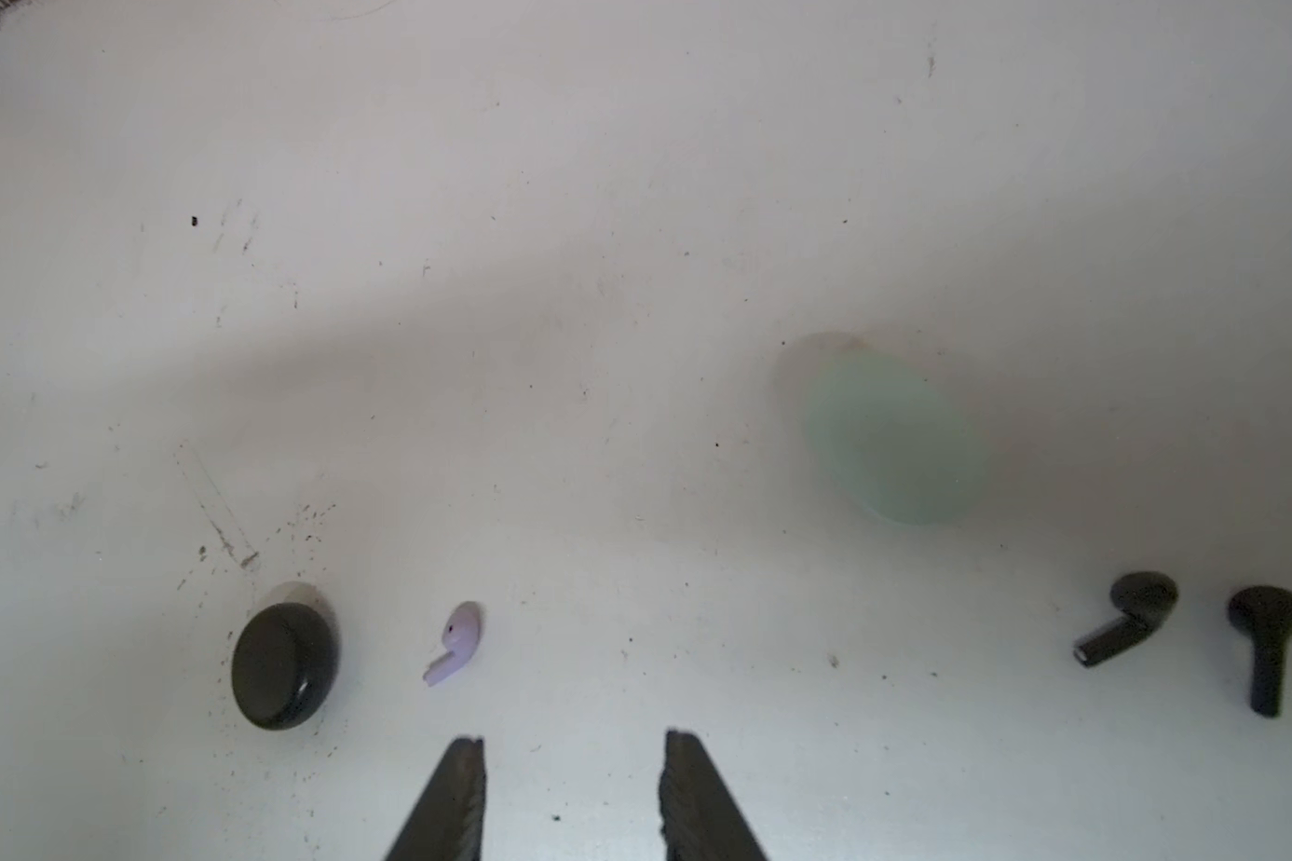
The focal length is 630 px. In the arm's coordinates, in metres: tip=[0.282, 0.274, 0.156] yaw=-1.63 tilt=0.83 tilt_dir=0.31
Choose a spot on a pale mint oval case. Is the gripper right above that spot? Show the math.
Pale mint oval case: at (888, 431)
Where the gripper would land: (713, 677)
Gap right in the image ≈ 0.064 m
Gap up in the image ≈ 0.073 m
Image right, in the arm's axes = (cos(yaw), sin(yaw)) = (cos(-1.63), sin(-1.63)) = (-0.059, -0.998)
Image up, in the arm's axes = (-sin(yaw), cos(yaw)) = (0.998, -0.059)
Move = gap right × image right + gap up × image up = 0.064 × (-0.059, -0.998) + 0.073 × (0.998, -0.059) = (0.069, -0.068) m
New position = tip + move = (0.282, 0.274) + (0.069, -0.068) = (0.351, 0.206) m
Length of the move = √(0.069² + (-0.068)²) = 0.097 m
Lined up (within 0.02 m)? 0.097 ≥ 0.02, so no
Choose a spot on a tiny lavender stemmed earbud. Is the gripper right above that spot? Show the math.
Tiny lavender stemmed earbud: at (466, 621)
Where the gripper would land: (713, 677)
Gap right in the image ≈ -0.100 m
Gap up in the image ≈ 0.018 m
Image right, in the arm's axes = (cos(yaw), sin(yaw)) = (cos(-1.63), sin(-1.63)) = (-0.059, -0.998)
Image up, in the arm's axes = (-sin(yaw), cos(yaw)) = (0.998, -0.059)
Move = gap right × image right + gap up × image up = -0.100 × (-0.059, -0.998) + 0.018 × (0.998, -0.059) = (0.024, 0.099) m
New position = tip + move = (0.282, 0.274) + (0.024, 0.099) = (0.306, 0.373) m
Length of the move = √(0.024² + 0.099²) = 0.102 m
Lined up (within 0.02 m)? 0.102 ≥ 0.02, so no
